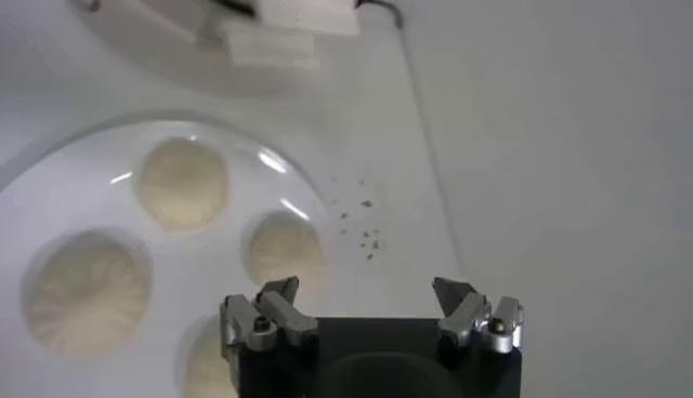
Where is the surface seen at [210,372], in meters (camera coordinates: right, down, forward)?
(-0.127, 0.157, 0.321)

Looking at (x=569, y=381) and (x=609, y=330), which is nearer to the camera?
(x=609, y=330)

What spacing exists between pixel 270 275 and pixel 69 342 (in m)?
0.169

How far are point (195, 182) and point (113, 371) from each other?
17.3 centimetres

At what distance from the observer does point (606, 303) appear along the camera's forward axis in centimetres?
40.4

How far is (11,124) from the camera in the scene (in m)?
0.285

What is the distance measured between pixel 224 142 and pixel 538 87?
380 mm

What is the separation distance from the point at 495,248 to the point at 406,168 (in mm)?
181

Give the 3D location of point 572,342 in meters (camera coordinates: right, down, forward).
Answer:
(0.279, 0.179, 0.443)

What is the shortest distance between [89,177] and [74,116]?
62mm

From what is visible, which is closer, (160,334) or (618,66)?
(160,334)

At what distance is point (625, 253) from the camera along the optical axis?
15.02 inches

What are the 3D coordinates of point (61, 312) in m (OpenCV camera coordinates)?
(-0.228, 0.088, 0.276)

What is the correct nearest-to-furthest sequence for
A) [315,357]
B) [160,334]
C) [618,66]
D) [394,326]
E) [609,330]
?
[315,357] → [394,326] → [160,334] → [618,66] → [609,330]

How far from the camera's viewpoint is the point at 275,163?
384 mm

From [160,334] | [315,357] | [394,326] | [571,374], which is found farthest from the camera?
[571,374]

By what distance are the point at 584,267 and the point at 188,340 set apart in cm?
44.0

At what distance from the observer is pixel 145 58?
1.124 feet

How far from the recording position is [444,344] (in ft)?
0.484

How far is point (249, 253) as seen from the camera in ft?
1.183

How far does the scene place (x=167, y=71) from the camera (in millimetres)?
351

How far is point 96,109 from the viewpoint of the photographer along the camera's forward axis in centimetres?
31.5

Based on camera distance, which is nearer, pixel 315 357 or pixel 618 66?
pixel 315 357
